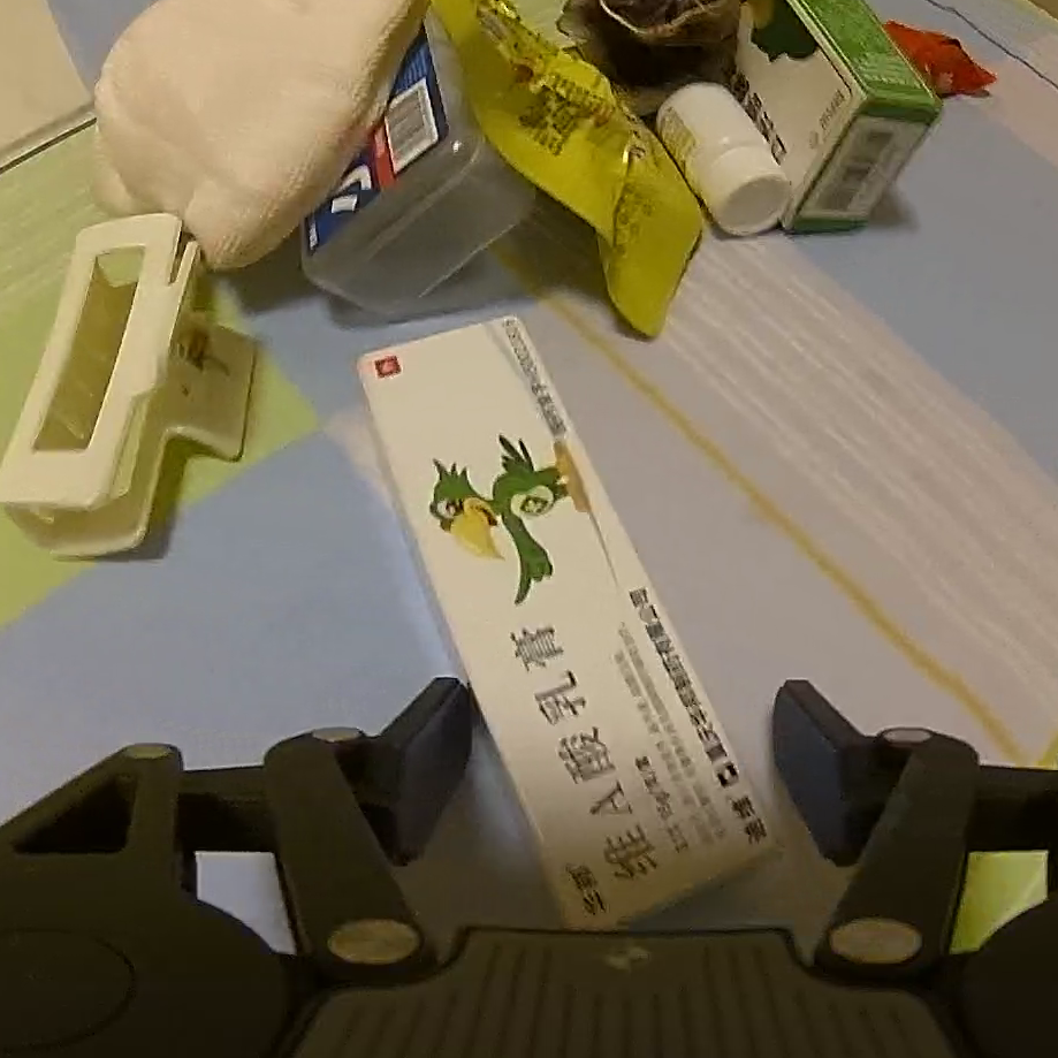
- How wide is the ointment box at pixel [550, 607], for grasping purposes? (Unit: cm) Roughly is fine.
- About 4cm.
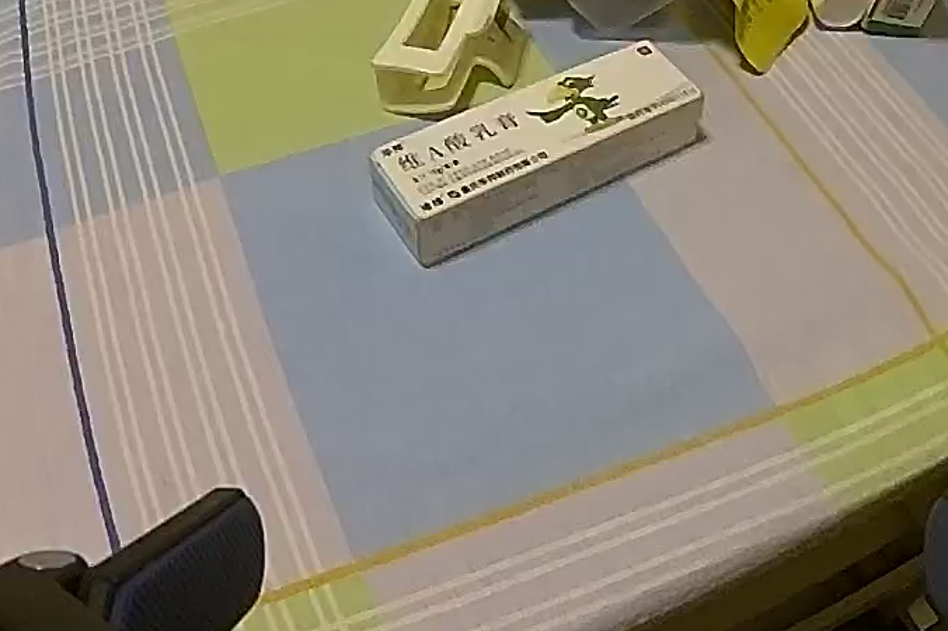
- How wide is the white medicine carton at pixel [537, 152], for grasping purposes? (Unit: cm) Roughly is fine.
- About 5cm.
